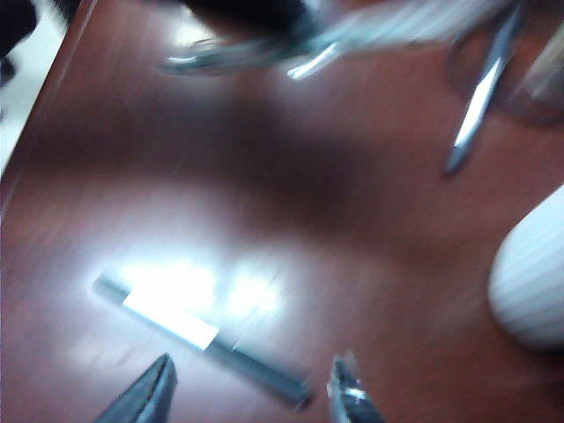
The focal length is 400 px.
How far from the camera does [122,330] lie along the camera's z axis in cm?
22.4

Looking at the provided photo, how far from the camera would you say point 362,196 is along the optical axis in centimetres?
26.0

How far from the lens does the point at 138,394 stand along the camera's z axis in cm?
8.4

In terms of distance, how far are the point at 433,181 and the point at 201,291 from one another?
0.163m

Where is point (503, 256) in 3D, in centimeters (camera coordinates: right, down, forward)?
(12.5, 2.6, 23.2)

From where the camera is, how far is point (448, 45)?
1.031 ft

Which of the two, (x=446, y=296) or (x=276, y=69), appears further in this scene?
(x=276, y=69)

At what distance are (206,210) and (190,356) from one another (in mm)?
88

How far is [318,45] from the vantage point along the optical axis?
15.3 centimetres

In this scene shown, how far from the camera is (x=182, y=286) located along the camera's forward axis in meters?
0.235

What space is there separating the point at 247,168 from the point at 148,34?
15.2cm

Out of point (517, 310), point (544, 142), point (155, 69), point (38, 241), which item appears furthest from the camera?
point (155, 69)

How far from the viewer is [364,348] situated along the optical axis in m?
0.220

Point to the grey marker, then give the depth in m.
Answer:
(204, 337), 0.221 m

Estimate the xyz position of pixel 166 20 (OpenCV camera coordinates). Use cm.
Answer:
(-9.9, -15.5, 33.0)

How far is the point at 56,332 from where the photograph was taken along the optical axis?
22.3cm

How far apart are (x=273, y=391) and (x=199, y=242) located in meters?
0.095

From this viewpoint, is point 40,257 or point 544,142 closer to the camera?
point 40,257
